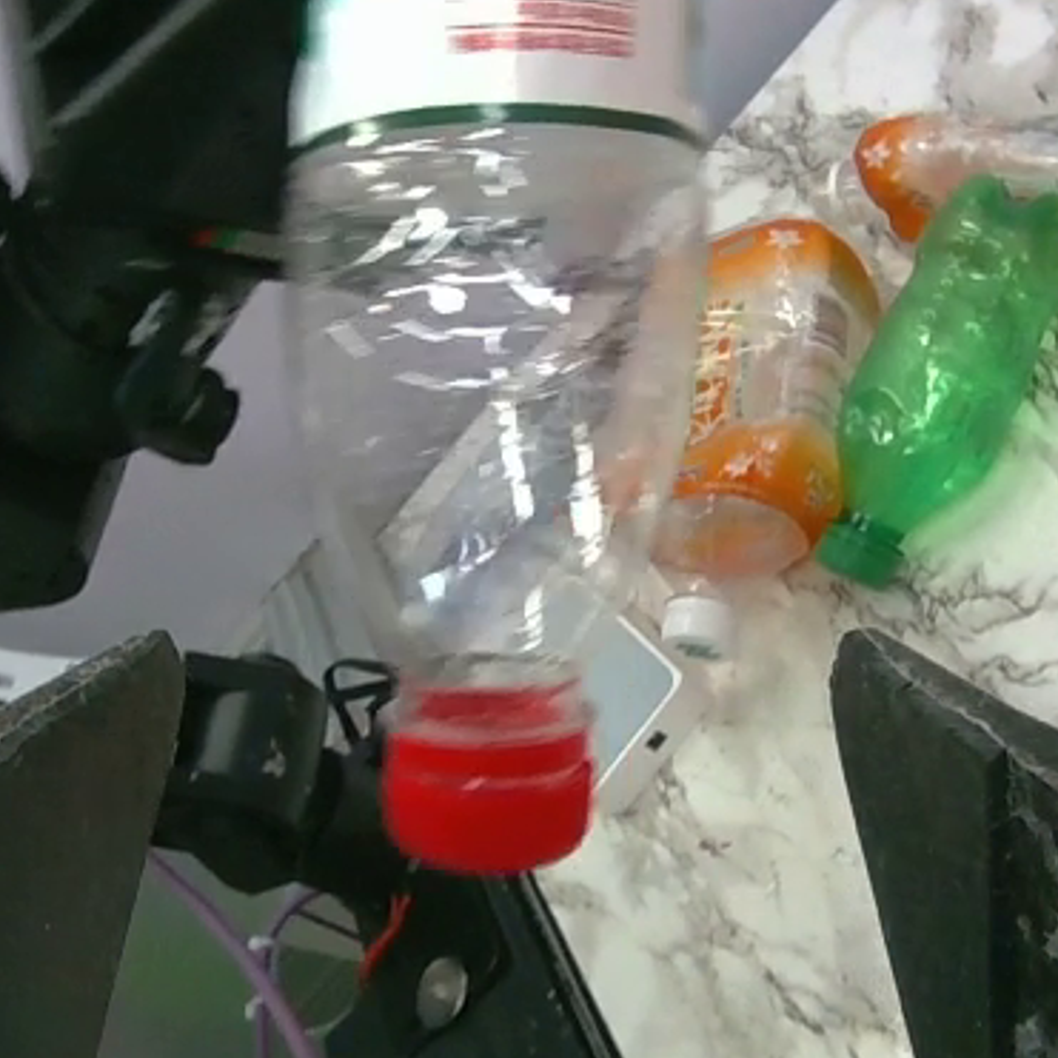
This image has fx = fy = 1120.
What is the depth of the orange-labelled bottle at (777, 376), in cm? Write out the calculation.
Real span ~ 19.1 cm
Edge pixels: (727, 654), (806, 219)
Span in the image = sqrt((806 - 727)**2 + (654 - 219)**2) = 442 px
Distance = focal length * real span / span in the image = 1120 * 19.1 / 442 = 48.4 cm
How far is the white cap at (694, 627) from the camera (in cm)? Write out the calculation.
Real span ~ 2.8 cm
Edge pixels: (663, 627), (734, 627)
Span in the image = 734 - 663 = 71 px
Distance = focal length * real span / span in the image = 1120 * 2.8 / 71 = 44.2 cm
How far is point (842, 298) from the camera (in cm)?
46.9
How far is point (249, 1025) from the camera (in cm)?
57.4
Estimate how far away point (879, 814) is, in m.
0.128
